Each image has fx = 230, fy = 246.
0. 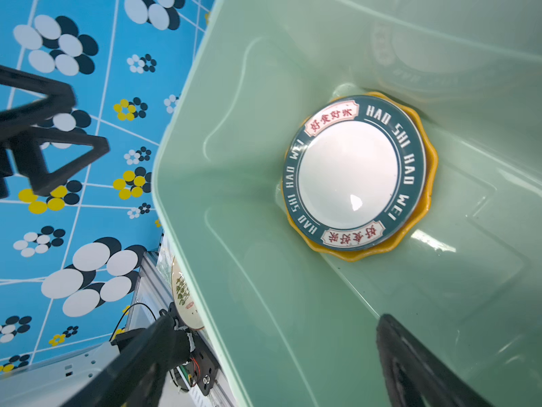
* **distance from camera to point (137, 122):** 56.3 cm
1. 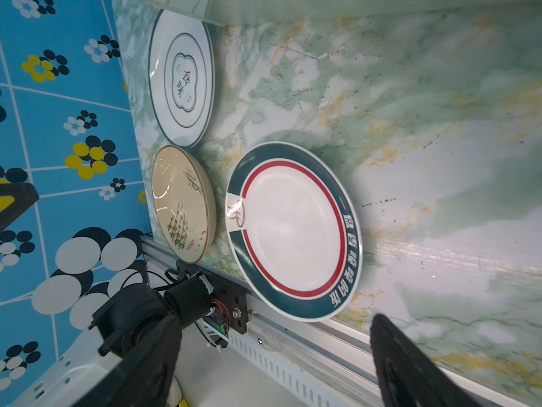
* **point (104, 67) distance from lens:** 50.4 cm
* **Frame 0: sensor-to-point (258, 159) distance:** 33.3 cm
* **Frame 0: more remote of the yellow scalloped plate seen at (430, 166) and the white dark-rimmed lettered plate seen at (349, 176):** the white dark-rimmed lettered plate
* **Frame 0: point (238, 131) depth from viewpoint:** 28.9 cm
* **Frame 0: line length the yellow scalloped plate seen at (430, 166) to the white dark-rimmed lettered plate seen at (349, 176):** 7.8 cm
